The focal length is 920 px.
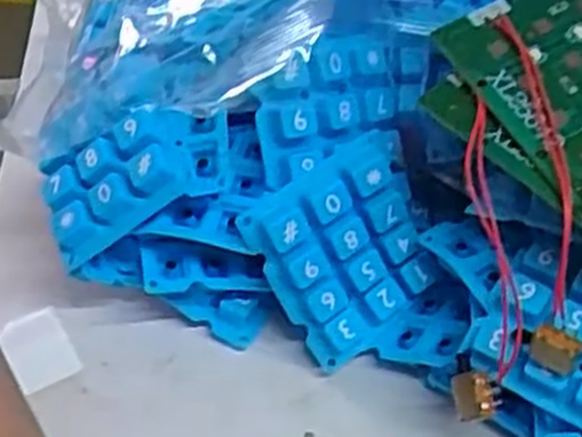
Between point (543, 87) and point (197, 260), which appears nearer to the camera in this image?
point (543, 87)

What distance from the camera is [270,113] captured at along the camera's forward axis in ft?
0.906

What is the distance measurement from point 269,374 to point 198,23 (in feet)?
0.371

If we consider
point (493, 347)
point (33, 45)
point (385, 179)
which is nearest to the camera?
point (493, 347)

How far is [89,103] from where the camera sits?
11.29 inches

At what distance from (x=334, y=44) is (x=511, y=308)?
0.313 ft

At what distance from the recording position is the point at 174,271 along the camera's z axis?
0.291m

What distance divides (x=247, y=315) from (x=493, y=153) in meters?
0.100

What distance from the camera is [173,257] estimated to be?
0.960ft

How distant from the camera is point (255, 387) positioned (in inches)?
11.43

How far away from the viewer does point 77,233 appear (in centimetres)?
27.5

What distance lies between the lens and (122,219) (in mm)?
275

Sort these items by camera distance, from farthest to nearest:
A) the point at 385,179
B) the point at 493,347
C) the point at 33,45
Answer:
the point at 33,45
the point at 385,179
the point at 493,347

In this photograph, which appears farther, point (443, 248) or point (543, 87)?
point (443, 248)

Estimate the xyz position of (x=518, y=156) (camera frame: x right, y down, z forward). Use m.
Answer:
(0.061, -0.017, 0.244)

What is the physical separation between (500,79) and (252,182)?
0.083 m

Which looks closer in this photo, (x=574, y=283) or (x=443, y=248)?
(x=574, y=283)

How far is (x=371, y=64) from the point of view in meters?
0.291

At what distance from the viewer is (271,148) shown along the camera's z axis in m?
0.281

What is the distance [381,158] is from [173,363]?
95mm

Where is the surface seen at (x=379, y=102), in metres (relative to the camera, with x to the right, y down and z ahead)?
(0.028, -0.037, 0.291)

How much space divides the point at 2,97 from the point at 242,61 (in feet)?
2.084

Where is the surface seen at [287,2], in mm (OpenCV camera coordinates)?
(-1, -67, 284)
